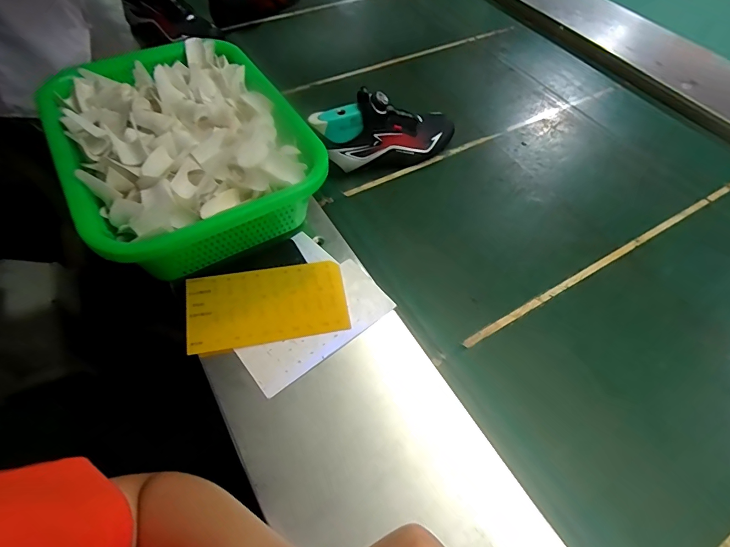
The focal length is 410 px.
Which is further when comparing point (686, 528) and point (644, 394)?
point (644, 394)

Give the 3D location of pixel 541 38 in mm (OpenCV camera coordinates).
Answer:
(441, -588, 1018)

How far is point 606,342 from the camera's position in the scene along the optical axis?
1.820 feet

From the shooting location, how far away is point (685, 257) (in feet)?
2.037

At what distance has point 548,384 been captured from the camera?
1.733 feet

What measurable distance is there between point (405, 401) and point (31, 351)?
1.111m

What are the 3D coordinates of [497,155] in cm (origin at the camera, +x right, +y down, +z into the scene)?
(24.3, -21.8, 74.8)

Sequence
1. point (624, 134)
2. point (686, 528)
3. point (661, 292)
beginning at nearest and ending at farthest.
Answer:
point (686, 528), point (661, 292), point (624, 134)

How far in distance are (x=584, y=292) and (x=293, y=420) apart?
1.439 feet

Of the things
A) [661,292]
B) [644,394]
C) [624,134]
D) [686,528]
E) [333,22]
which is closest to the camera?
[686,528]

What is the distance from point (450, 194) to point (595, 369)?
341 mm

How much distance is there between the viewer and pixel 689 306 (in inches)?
22.72

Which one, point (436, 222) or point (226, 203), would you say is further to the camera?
point (436, 222)

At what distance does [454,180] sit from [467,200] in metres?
0.048

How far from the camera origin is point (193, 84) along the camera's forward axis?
587mm

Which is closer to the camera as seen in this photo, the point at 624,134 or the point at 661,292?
the point at 661,292

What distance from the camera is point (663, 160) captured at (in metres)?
0.750

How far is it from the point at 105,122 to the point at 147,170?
0.452ft

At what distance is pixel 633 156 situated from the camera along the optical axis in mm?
758

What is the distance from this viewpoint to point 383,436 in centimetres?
43.9

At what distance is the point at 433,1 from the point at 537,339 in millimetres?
1113

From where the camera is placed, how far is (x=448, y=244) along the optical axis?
64.6cm

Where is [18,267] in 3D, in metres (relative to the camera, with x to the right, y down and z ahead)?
(-0.950, -0.016, 1.117)
